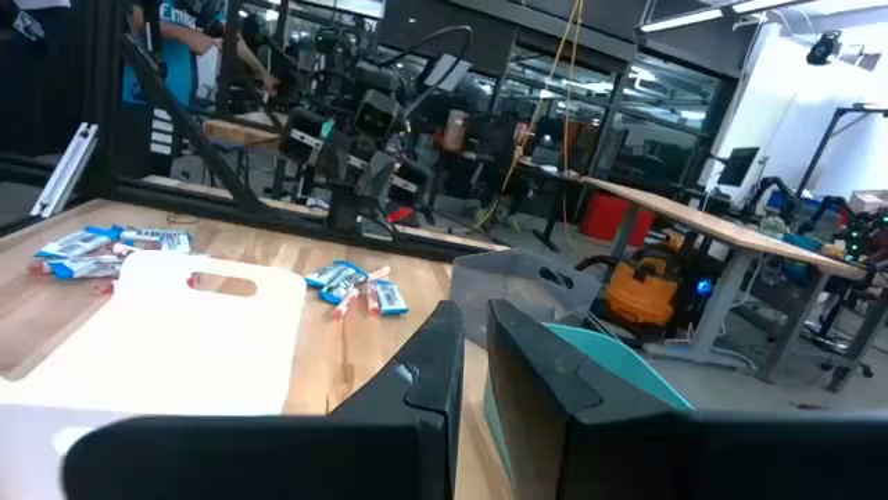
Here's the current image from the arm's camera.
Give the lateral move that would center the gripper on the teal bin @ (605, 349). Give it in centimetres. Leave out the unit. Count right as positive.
14.9
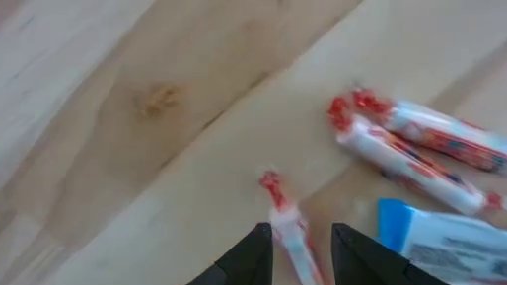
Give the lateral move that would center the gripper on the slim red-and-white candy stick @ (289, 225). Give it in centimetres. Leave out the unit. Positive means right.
-0.4
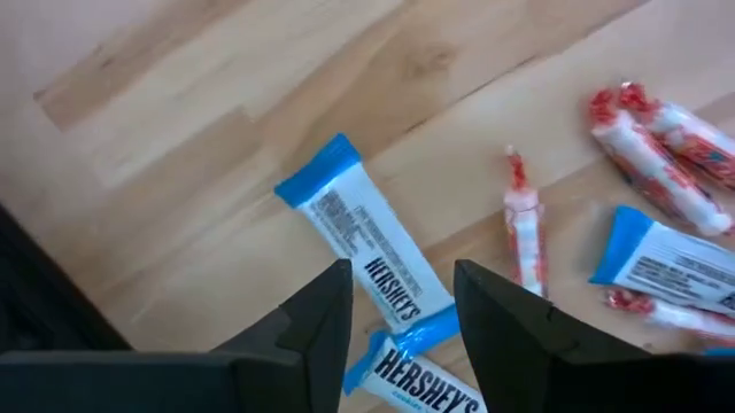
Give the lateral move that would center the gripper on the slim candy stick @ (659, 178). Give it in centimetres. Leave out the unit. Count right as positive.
9.2
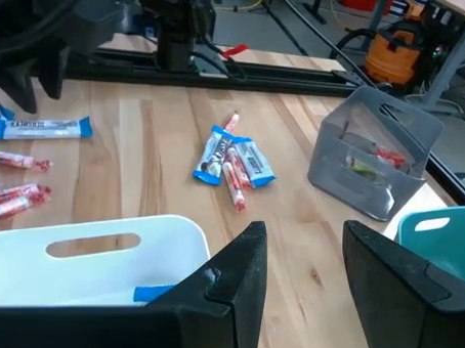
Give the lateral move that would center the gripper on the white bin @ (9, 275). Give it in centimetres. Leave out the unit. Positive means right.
-18.2
